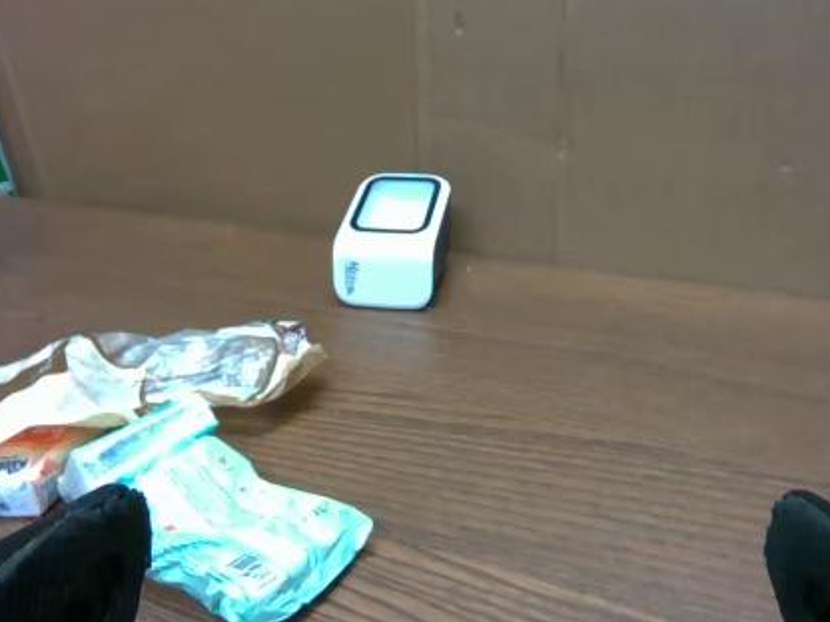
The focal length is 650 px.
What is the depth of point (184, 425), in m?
0.358
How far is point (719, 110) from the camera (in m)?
0.539
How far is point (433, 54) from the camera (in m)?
0.614
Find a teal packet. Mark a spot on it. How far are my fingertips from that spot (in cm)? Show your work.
Where the fingertips would meet: at (460, 519), depth ≈ 9.5 cm
Teal packet: at (256, 541), depth ≈ 29.7 cm
Forward = object depth - fingertip depth = 29.7 - 9.5 = 20.2 cm
Right of the fingertips ≈ -9.4 cm
Down from the fingertips ≈ 8.5 cm
Distance = √(forward² + right² + down²) = √(20.2² + (-9.4)² + 8.5²) = 23.8 cm
